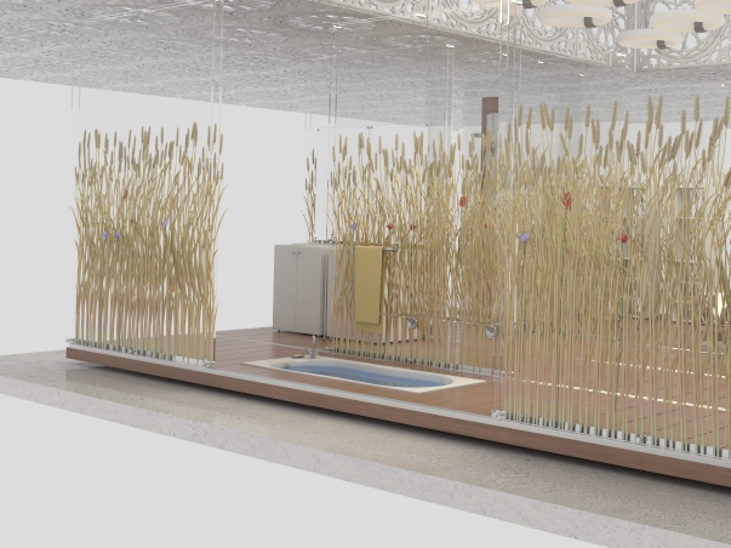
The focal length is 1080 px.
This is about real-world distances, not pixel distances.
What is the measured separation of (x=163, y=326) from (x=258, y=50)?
4.27m

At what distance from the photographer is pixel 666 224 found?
514cm

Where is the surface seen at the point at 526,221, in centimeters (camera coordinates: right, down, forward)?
(86, -28, 571)

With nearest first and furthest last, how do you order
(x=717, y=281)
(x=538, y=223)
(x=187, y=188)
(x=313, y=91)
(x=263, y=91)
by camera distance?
1. (x=717, y=281)
2. (x=538, y=223)
3. (x=187, y=188)
4. (x=313, y=91)
5. (x=263, y=91)

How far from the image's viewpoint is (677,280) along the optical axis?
201 inches

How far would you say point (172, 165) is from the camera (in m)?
7.85

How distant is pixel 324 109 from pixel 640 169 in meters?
5.50

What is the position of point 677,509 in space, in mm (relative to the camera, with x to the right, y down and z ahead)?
(1377, 1040, 4763)

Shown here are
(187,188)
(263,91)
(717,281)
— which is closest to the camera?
(717,281)

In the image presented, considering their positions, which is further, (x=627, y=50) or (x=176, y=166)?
(x=176, y=166)

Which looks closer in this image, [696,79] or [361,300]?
[696,79]

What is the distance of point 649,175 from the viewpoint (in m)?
5.19

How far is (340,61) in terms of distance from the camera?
8.40 meters

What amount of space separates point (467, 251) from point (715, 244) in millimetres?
2767

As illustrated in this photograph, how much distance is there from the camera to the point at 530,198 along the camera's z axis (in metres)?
5.69

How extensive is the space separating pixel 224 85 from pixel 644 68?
32.9ft

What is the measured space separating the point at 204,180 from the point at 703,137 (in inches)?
149

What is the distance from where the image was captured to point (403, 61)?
26.1 feet

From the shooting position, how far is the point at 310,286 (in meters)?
9.69

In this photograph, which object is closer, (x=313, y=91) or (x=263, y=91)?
(x=313, y=91)

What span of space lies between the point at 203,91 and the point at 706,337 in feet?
13.4

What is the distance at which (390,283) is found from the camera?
809 centimetres

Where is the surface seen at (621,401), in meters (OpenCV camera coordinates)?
(1.27, 0.64, 5.35)
